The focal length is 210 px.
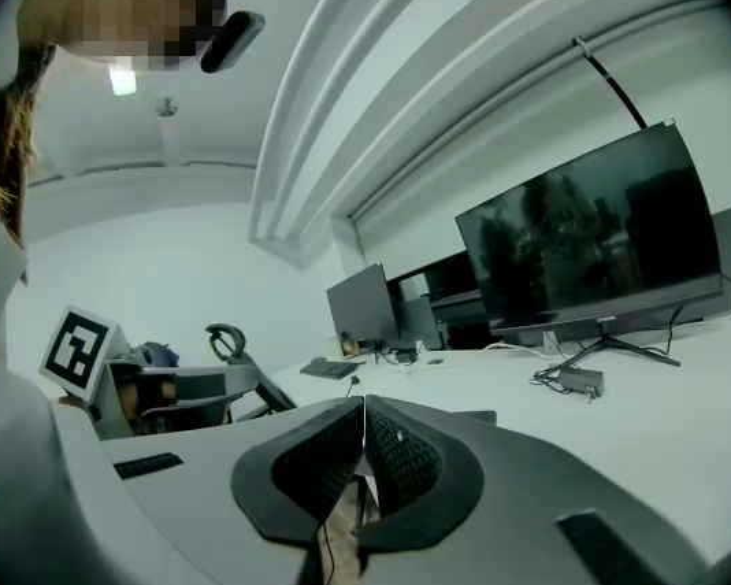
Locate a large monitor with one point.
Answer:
(587,250)

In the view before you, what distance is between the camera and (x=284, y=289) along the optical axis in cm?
193.5

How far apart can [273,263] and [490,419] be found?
2.06 meters

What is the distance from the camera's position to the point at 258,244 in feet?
6.24

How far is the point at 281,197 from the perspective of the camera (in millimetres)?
1407

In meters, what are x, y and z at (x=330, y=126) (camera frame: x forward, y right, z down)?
(0.939, -0.189, -0.898)

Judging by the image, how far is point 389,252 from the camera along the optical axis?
135.0 cm

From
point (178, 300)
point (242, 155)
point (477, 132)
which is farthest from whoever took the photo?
point (242, 155)

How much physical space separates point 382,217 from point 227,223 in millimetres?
1560

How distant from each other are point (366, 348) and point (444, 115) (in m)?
1.34

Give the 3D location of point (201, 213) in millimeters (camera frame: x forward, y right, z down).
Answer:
(1668, -1622, -797)

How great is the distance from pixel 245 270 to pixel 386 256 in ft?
4.40

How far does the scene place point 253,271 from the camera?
1.83 meters

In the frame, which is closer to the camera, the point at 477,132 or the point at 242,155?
the point at 477,132

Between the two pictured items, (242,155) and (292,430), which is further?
(242,155)

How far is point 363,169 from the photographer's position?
1.10 metres

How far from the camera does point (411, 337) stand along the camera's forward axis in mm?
955

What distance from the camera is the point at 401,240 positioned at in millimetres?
1243
